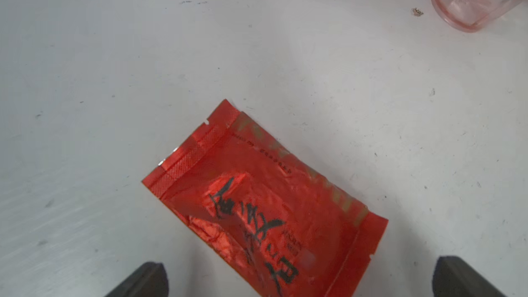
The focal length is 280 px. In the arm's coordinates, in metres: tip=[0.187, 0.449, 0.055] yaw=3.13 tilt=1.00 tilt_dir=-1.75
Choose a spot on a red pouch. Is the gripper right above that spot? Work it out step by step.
Red pouch: pixel (296, 235)
Going straight down, the gripper lands at: (263, 269)
Gap right in the image ≈ 0.016 m
Gap up in the image ≈ 0.013 m
Image right, in the arm's axes = (cos(yaw), sin(yaw)) = (cos(3.13), sin(3.13)) = (-1.000, 0.012)
Image up, in the arm's axes = (-sin(yaw), cos(yaw)) = (-0.012, -1.000)
Move = gap right × image right + gap up × image up = 0.016 × (-1.000, 0.012) + 0.013 × (-0.012, -1.000) = (-0.016, -0.013) m
Goal = tip + move = (0.187, 0.449) + (-0.016, -0.013) = (0.171, 0.436) m
Length of the move = √((-0.016)² + (-0.013)²) = 0.021 m
Lined up (within 0.02 m)? 0.021 ≥ 0.02, so no
